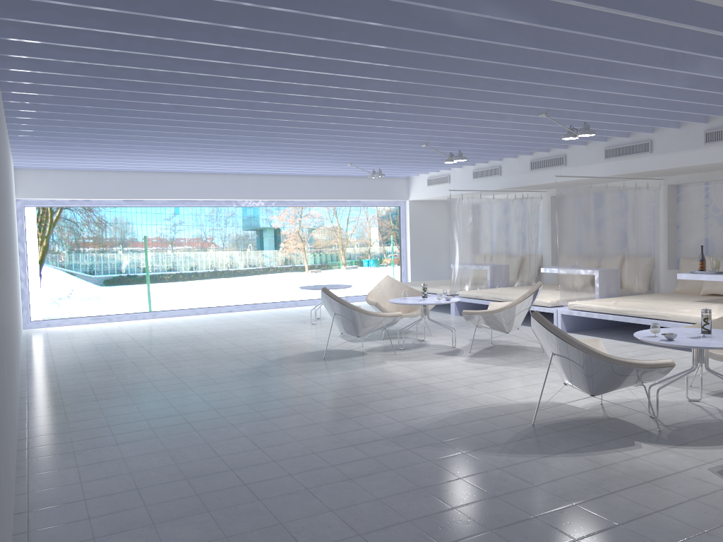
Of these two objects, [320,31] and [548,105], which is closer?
[320,31]

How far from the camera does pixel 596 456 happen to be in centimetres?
352

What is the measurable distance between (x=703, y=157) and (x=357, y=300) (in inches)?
269

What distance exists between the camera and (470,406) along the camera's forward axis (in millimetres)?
4621

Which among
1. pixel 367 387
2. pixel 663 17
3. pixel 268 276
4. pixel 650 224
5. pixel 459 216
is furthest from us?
pixel 268 276

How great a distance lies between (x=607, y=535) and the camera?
2.61m

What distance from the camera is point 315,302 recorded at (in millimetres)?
11960

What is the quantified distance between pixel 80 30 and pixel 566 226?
6.04 metres

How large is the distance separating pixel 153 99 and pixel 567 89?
11.8ft

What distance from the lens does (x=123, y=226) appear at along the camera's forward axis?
11.8m

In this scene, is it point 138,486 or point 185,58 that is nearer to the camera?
point 138,486

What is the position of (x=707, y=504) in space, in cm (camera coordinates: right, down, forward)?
(159, 107, 288)

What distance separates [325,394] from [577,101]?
12.3 ft

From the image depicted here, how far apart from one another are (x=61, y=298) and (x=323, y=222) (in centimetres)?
542

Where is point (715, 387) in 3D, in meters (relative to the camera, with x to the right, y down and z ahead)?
(2.81, 0.93, 4.97)

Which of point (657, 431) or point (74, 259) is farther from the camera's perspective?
point (74, 259)

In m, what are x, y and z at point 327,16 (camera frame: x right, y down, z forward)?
(-0.18, -1.36, 3.35)

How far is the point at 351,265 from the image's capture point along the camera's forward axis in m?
14.1

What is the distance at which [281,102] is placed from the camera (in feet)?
17.8

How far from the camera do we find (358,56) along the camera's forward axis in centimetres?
421

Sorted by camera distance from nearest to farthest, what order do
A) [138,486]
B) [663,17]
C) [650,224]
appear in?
1. [138,486]
2. [663,17]
3. [650,224]

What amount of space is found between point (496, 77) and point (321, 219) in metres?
9.19

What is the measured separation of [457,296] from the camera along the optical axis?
9.84m
